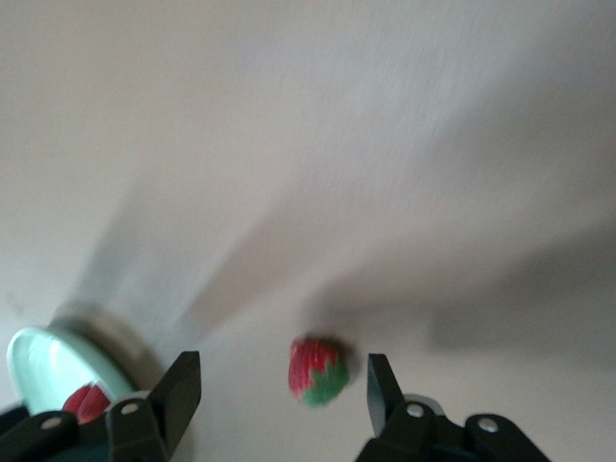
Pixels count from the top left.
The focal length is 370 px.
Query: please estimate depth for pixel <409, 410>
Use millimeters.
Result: 109 mm
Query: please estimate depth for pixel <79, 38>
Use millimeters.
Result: 236 mm
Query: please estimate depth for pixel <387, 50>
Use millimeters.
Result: 151 mm
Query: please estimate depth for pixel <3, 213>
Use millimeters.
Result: 362 mm
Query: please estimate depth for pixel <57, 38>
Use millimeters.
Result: 246 mm
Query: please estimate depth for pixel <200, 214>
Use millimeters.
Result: 231 mm
